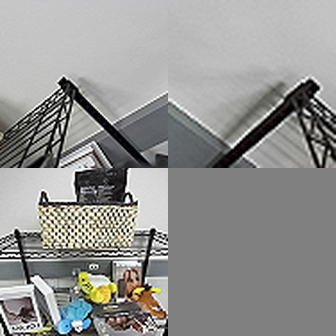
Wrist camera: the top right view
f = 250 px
farther object (the point at column 329, row 67 | the point at column 296, row 144)	The point at column 296, row 144
measured depth of the point at column 188, row 50	466 mm
distance from camera to the point at column 197, row 59	475 mm
the point at column 180, row 111 z-depth	513 mm
distance camera to the point at column 331, row 92	528 mm
